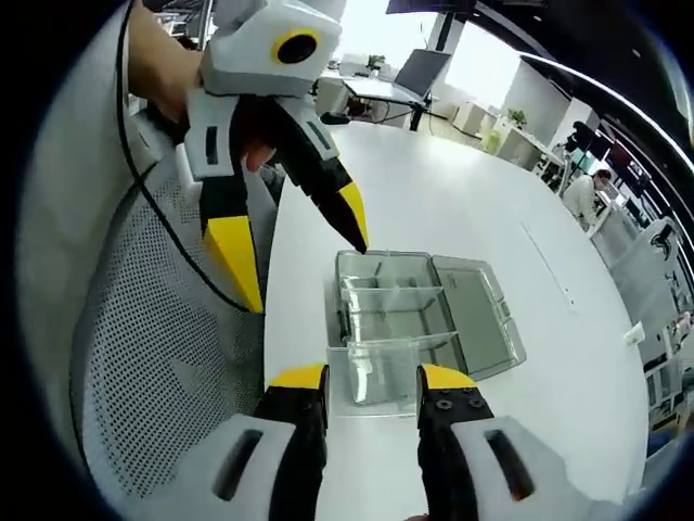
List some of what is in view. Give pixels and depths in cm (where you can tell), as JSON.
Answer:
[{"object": "divider", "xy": [372, 375], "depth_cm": 17.8}, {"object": "grey mesh chair", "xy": [163, 358]}, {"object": "dual guide fixture", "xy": [412, 315], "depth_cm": 27.3}]

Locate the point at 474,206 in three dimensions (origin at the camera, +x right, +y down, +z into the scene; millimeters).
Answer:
(256, -135, 479)

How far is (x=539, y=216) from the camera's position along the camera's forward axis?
0.579m

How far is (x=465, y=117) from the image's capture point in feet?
12.002

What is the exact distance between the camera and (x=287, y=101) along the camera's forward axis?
4.87 inches

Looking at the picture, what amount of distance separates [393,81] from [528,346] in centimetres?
117.4

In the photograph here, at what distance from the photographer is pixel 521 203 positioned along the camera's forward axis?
1.922ft

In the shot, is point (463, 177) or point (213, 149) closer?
point (213, 149)

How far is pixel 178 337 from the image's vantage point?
14.3cm

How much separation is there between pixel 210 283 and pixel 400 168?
466mm

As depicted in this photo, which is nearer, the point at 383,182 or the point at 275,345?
the point at 275,345

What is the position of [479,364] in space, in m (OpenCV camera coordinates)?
(0.131, 0.114, 0.220)

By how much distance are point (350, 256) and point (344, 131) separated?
51.7cm

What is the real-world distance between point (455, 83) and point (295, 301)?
17.604 ft

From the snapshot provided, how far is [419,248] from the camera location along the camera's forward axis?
0.351 m

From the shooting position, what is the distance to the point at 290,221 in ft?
1.078

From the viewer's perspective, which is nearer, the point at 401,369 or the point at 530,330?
the point at 401,369

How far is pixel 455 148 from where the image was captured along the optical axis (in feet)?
2.417
